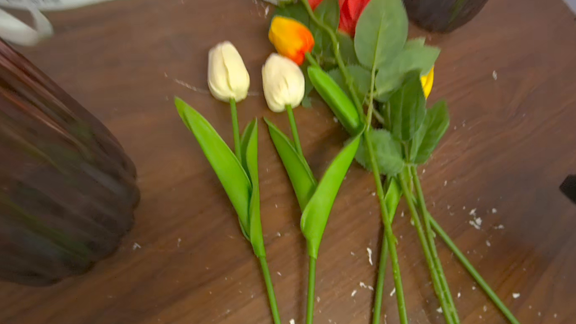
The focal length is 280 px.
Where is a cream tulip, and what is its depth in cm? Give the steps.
Location: (283, 77)
Opposite edges: (263, 83), (304, 80)
Apparent size = √((304 − 263)² + (83 − 80)²) = 41 px
True size ≈ 3.6 cm
Distance from the camera = focal length × true size / apparent size = 280 × 3.6 / 41 = 24.6 cm
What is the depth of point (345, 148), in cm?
23.0
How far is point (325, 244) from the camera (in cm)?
23.1
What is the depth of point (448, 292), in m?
0.233
